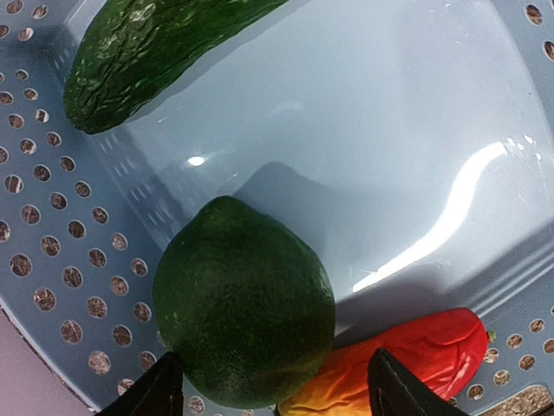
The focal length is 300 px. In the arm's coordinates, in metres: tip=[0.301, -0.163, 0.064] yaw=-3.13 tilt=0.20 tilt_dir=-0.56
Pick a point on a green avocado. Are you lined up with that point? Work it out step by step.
Green avocado: pixel (245, 302)
Where the gripper would land: (276, 366)
Error right in the picture ≈ -0.008 m
Error up in the picture ≈ 0.031 m
Picture right, in the arm's axes = (cos(yaw), sin(yaw)) = (cos(-3.13), sin(-3.13)) = (-1.000, -0.012)
Picture up, in the arm's axes = (-sin(yaw), cos(yaw)) = (0.012, -1.000)
Move = error right × picture right + error up × picture up = -0.008 × (-1.000, -0.012) + 0.031 × (0.012, -1.000) = (0.008, -0.031) m
New position = tip + move = (0.301, -0.163) + (0.008, -0.031) = (0.309, -0.194) m
Length of the move = √(0.008² + (-0.031)²) = 0.032 m
Lined up (within 0.02 m)? 0.032 ≥ 0.02, so no
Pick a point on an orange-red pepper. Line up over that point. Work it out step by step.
Orange-red pepper: pixel (441, 347)
Where the gripper would land: (276, 366)
Error right in the picture ≈ 0.065 m
Error up in the picture ≈ -0.004 m
Picture right, in the arm's axes = (cos(yaw), sin(yaw)) = (cos(-3.13), sin(-3.13)) = (-1.000, -0.012)
Picture up, in the arm's axes = (-sin(yaw), cos(yaw)) = (0.012, -1.000)
Move = error right × picture right + error up × picture up = 0.065 × (-1.000, -0.012) + (-0.004) × (0.012, -1.000) = (-0.065, 0.003) m
New position = tip + move = (0.301, -0.163) + (-0.065, 0.003) = (0.236, -0.160) m
Length of the move = √((-0.065)² + 0.003²) = 0.065 m
Lined up to begin with (within 0.02 m)? 0.065 ≥ 0.02, so no
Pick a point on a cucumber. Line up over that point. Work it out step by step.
Cucumber: pixel (139, 45)
Where the gripper would land: (276, 366)
Error right in the picture ≈ -0.045 m
Error up in the picture ≈ 0.106 m
Picture right, in the arm's axes = (cos(yaw), sin(yaw)) = (cos(-3.13), sin(-3.13)) = (-1.000, -0.012)
Picture up, in the arm's axes = (-sin(yaw), cos(yaw)) = (0.012, -1.000)
Move = error right × picture right + error up × picture up = -0.045 × (-1.000, -0.012) + 0.106 × (0.012, -1.000) = (0.046, -0.105) m
New position = tip + move = (0.301, -0.163) + (0.046, -0.105) = (0.347, -0.268) m
Length of the move = √(0.046² + (-0.105)²) = 0.115 m
Lined up to begin with (within 0.02 m)? 0.115 ≥ 0.02, so no
